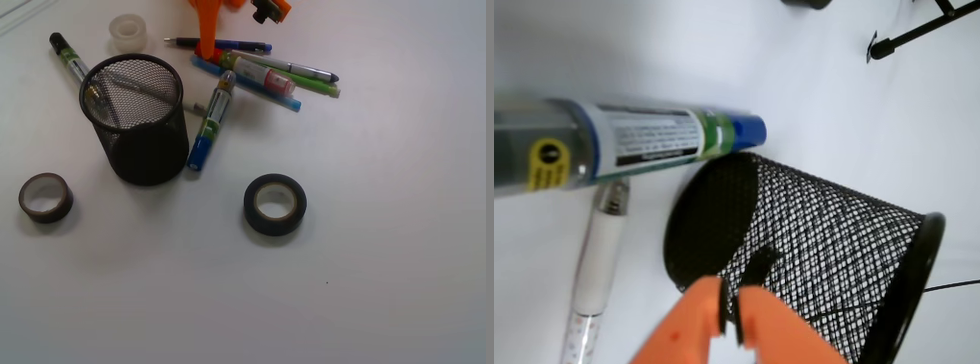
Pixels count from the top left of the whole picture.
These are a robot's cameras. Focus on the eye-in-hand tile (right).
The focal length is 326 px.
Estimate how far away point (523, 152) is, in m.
0.065
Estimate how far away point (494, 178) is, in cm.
6.2
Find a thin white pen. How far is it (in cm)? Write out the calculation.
Location: (594, 287)
Edges: (571, 300), (604, 307)
Apparent span = √((604 − 571)² + (307 − 300)²) = 34 px
True span ≈ 1.2 cm
Depth = focal length × true span / apparent span = 326 × 1.2 / 34 = 11.5 cm
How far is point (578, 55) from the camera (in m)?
0.087
